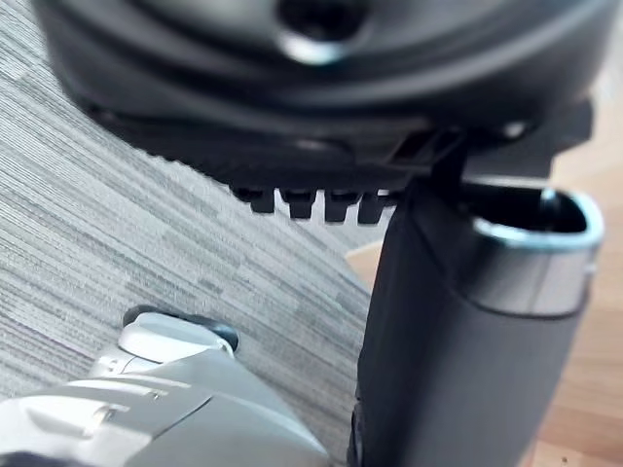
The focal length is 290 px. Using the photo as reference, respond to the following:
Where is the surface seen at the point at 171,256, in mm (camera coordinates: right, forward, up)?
(-286, 546, -14)

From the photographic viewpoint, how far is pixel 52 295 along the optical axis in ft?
1.511

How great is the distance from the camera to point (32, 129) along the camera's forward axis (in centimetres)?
48.0

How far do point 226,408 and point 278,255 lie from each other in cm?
49.3

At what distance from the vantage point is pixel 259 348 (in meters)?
0.590

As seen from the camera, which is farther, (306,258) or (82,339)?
(306,258)

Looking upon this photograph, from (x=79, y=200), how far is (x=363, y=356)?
2.019ft

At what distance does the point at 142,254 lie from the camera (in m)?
0.526

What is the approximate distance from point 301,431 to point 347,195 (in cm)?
13.2

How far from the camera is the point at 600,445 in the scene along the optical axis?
20.66 inches

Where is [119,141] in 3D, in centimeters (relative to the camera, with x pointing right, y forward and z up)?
(-37.9, 53.7, 19.9)

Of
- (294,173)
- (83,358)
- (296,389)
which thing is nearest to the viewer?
(294,173)

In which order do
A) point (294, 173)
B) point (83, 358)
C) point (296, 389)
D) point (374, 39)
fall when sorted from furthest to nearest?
point (296, 389), point (83, 358), point (294, 173), point (374, 39)

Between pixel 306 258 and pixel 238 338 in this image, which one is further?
pixel 306 258

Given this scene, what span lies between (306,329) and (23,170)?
1.874ft

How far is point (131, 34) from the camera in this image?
0.122ft

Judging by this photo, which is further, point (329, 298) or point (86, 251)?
point (329, 298)

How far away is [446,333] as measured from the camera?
0.043 meters

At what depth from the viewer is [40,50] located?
0.500 meters

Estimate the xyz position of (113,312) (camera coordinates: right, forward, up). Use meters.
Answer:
(-0.358, 0.494, -0.108)

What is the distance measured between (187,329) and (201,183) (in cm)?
28.7

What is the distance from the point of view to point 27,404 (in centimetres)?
11.7

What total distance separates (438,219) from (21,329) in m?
0.632
